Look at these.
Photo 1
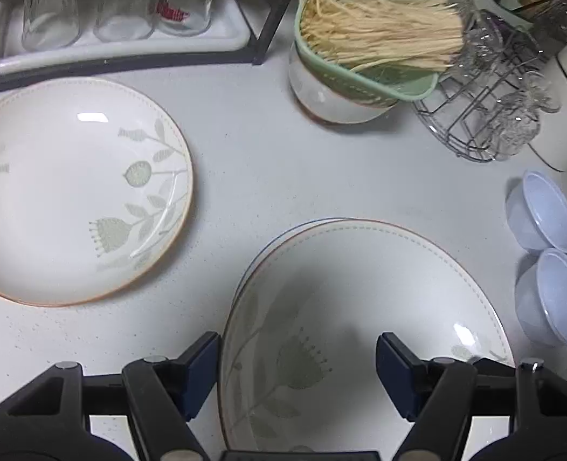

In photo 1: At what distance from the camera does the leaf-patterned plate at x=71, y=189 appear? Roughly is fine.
271 mm

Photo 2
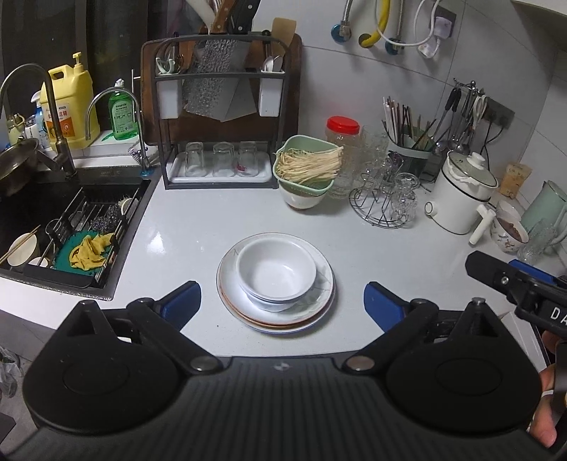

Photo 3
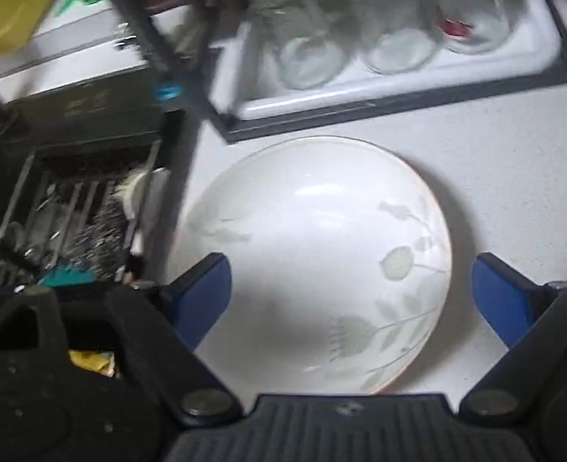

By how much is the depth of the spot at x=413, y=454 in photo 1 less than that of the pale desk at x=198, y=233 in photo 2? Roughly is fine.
477 mm

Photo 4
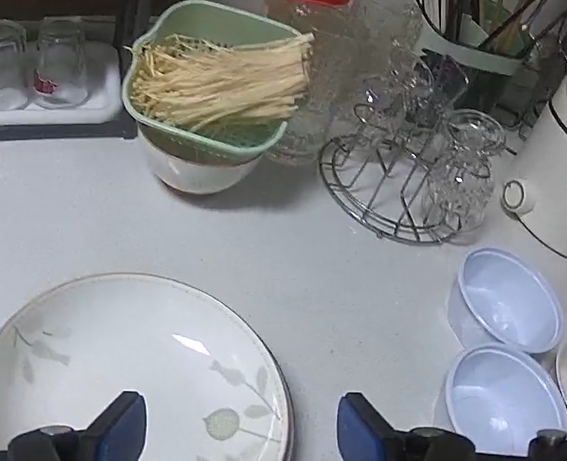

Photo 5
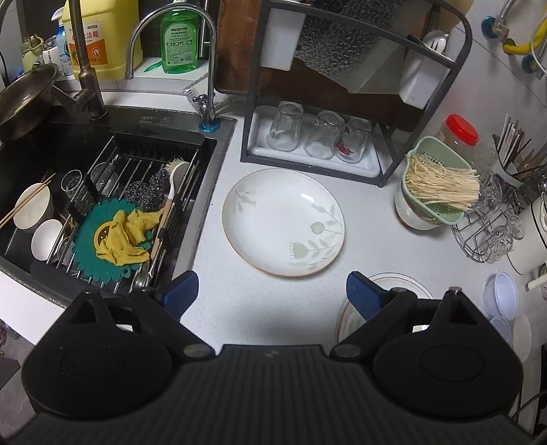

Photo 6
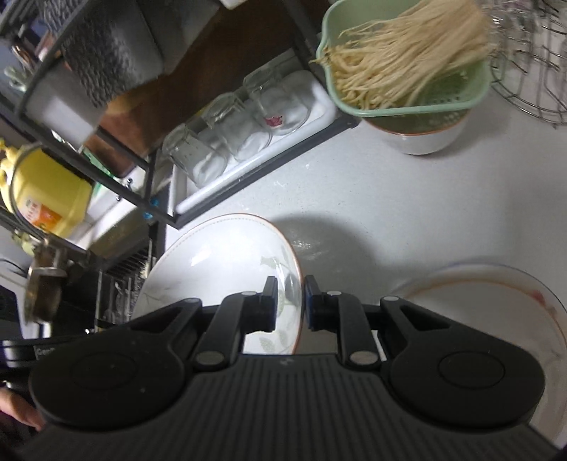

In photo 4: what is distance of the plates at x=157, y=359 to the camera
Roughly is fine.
363 mm

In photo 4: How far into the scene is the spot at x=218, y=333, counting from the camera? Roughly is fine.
363 mm

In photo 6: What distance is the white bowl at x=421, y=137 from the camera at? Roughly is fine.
182 mm

